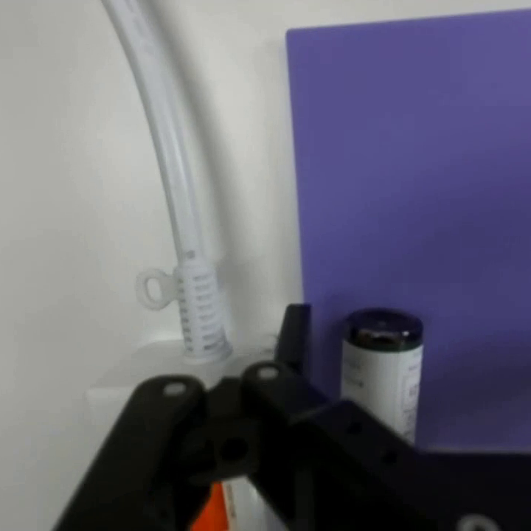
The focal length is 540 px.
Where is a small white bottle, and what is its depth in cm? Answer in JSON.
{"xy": [381, 360], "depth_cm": 15.4}
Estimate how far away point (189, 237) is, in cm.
15.6
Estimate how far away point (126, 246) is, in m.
0.182
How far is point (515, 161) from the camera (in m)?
0.159
